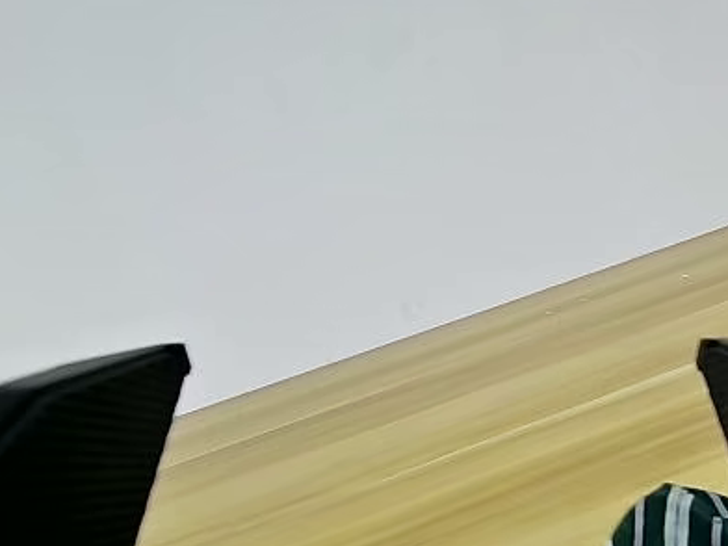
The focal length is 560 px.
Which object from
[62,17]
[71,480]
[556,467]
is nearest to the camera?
[71,480]

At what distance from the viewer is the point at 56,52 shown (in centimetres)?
58.7

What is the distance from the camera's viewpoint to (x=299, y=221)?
2.118 ft

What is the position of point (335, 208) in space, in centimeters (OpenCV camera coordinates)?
(-3.2, -7.1, 64.8)

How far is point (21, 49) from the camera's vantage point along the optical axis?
583 millimetres

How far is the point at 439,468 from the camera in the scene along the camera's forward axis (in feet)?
1.269

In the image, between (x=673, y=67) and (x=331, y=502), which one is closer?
(x=331, y=502)

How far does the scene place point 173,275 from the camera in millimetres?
637

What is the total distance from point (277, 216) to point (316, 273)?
7.7 cm

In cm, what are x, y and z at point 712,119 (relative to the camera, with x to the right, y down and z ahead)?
(42.6, -18.7, 68.8)

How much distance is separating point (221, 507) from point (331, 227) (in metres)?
0.332

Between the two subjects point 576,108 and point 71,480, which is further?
point 576,108

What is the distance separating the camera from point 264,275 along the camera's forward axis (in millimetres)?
650

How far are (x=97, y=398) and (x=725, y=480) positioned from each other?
334 millimetres

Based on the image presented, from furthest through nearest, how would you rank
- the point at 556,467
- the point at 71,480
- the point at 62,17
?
1. the point at 62,17
2. the point at 556,467
3. the point at 71,480

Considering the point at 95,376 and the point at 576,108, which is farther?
the point at 576,108

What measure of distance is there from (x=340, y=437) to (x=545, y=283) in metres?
0.355

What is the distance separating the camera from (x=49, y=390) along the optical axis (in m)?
0.065

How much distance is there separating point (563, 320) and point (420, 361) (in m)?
0.163

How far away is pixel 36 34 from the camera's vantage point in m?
0.583

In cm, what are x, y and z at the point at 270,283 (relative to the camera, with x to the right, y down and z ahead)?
(-10.7, 1.3, 65.3)

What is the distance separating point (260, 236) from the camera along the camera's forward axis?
642mm

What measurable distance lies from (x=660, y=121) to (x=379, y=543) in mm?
603
